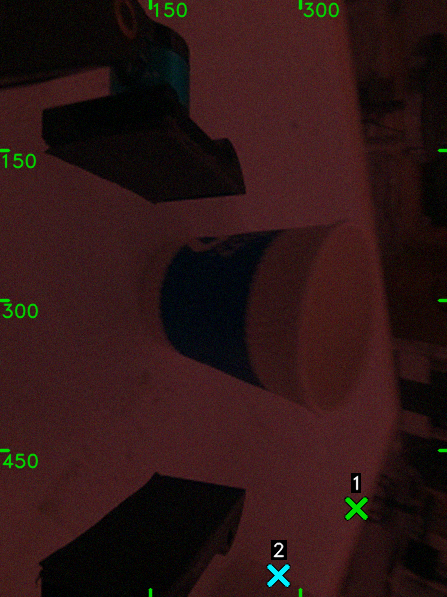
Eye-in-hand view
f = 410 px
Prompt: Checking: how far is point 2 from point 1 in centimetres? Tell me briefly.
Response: Estimated: 29.5 cm.

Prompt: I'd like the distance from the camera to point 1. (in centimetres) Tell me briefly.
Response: About 54.5 cm.

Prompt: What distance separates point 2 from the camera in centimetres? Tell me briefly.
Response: Depth: 29.7 cm.

